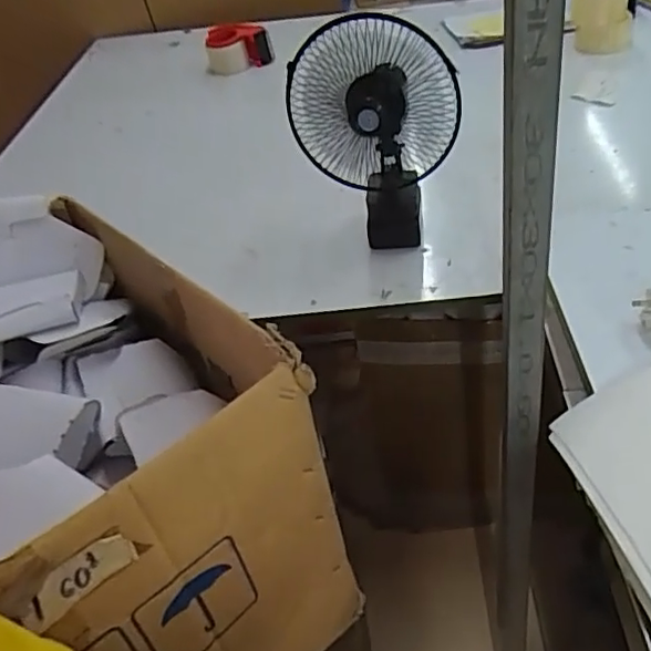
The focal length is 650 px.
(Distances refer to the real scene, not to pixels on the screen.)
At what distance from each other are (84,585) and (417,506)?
3.791 feet

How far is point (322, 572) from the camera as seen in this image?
53.5 centimetres

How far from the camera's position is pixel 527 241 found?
1.432ft

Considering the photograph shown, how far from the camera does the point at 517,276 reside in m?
0.461

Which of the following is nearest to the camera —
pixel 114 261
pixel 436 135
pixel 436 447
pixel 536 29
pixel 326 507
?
pixel 536 29

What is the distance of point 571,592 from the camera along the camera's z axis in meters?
1.169

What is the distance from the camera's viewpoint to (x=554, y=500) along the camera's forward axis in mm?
1204

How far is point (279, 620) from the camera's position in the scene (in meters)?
0.503

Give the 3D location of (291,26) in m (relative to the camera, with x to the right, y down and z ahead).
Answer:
(-0.078, -0.713, 1.543)

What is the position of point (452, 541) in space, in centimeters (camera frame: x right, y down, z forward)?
(25.9, 43.9, 130.3)

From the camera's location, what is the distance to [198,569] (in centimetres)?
43.5

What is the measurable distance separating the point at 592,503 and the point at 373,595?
910 mm

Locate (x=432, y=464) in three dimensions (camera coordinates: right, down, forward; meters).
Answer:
(0.228, 0.294, 1.359)

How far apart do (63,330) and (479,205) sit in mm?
653

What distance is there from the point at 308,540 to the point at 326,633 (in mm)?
105

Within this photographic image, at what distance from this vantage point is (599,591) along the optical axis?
1148mm

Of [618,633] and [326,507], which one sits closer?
[326,507]

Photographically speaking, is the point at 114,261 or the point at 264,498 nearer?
the point at 264,498

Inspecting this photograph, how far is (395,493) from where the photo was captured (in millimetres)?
1491

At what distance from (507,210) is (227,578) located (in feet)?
1.041

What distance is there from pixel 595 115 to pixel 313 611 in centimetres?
93.3

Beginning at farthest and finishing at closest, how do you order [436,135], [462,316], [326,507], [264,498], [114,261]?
1. [462,316]
2. [436,135]
3. [114,261]
4. [326,507]
5. [264,498]

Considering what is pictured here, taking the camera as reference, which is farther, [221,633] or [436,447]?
[436,447]
